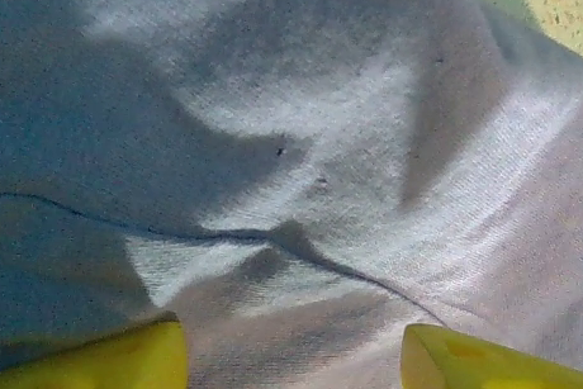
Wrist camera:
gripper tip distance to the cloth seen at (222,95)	5 cm.
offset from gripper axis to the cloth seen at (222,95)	Left by 1 cm; up by 4 cm.
